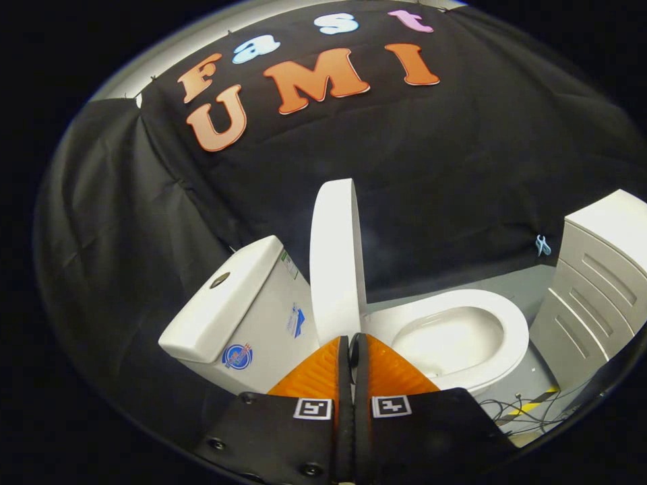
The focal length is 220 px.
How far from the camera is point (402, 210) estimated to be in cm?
96.4

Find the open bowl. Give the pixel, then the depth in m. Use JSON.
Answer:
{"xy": [454, 340], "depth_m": 0.467}

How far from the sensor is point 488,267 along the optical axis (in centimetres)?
104.2

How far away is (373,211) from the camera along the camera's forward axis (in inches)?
38.87

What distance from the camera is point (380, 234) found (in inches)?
41.22

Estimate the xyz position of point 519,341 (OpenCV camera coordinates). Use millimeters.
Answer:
(398, 237, 273)

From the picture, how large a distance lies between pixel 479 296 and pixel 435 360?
240 mm

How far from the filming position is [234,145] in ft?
2.935

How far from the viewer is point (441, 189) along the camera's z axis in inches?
34.68

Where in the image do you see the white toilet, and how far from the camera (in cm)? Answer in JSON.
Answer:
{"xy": [495, 357], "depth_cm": 28.2}

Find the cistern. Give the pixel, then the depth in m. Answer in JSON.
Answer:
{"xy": [245, 316], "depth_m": 0.298}

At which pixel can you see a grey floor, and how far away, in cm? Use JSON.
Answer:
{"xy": [521, 287], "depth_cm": 82.0}

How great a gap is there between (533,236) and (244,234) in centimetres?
169.8

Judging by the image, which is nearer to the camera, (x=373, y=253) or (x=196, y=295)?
(x=196, y=295)

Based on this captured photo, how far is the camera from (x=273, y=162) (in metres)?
0.920

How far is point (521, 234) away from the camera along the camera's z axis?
0.886 meters

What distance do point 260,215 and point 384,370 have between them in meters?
1.075

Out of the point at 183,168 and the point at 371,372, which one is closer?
the point at 371,372

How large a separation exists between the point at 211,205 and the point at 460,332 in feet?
4.087

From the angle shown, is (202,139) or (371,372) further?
(202,139)

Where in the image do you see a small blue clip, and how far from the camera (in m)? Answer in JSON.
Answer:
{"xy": [542, 245], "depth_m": 0.841}

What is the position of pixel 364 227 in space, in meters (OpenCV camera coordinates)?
(0.192, -0.084, 1.036)

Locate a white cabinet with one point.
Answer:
(596,296)
